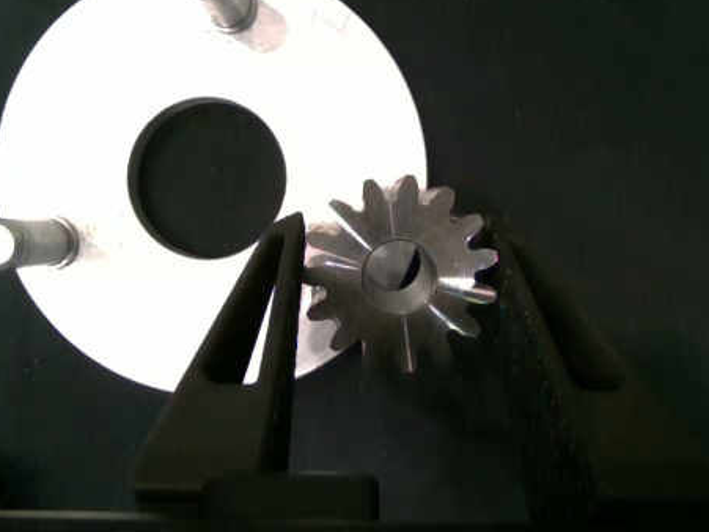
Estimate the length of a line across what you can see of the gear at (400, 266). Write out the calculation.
Real span ≈ 4.4 cm
Opposite edges: (397, 359), (404, 176)
Span in the image = √((404 − 397)² + (359 − 176)²) = 183 px
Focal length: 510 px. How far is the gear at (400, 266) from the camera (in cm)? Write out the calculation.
Distance from the camera = focal length × real span / span in the image = 510 × 4.4 / 183 = 12.3 cm
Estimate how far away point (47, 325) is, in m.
0.169
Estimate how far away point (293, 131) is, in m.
0.159
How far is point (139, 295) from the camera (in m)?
0.161
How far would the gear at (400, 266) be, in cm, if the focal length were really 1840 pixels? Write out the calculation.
Distance from the camera = focal length × real span / span in the image = 1840 × 4.4 / 183 = 44.2 cm
